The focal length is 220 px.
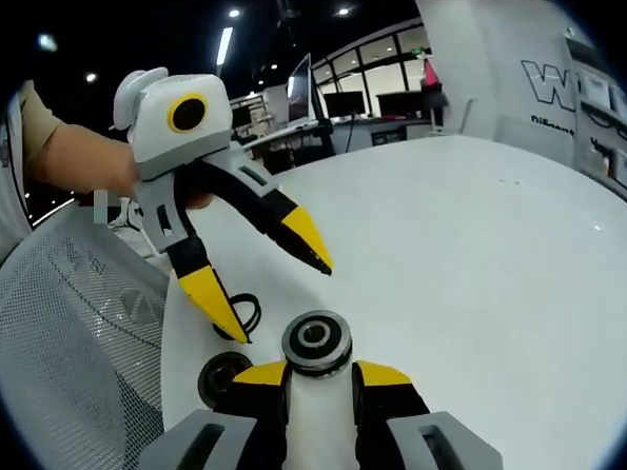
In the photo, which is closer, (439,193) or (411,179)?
(439,193)

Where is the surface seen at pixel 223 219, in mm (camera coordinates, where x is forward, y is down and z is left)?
(373, -29, 158)

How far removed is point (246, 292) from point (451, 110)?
2185 mm

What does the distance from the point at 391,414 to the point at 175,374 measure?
16.2 cm

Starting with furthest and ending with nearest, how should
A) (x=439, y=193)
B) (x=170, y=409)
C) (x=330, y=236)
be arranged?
(x=439, y=193), (x=330, y=236), (x=170, y=409)

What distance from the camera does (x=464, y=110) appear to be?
1323mm

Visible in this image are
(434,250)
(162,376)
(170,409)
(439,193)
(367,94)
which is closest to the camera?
(170,409)

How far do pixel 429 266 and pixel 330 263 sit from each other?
0.302ft

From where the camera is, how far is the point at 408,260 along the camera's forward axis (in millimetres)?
186

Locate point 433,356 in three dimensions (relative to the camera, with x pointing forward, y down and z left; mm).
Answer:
(106, 73, -73)

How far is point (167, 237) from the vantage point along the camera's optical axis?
0.115m

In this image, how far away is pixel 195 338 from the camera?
0.156 meters

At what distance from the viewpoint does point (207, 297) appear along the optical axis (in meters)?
0.109

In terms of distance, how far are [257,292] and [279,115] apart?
4249mm

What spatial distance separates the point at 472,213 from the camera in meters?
0.229

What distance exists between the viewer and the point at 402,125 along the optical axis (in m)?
1.683

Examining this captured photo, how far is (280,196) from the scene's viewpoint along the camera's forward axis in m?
0.157

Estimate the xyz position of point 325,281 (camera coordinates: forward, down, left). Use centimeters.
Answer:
(18.7, 4.0, -1.0)

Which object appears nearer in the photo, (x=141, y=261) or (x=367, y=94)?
(x=141, y=261)

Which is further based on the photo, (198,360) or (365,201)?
(365,201)

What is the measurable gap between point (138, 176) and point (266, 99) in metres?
4.358

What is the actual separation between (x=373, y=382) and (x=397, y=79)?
347.7 centimetres

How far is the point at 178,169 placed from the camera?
0.135 metres
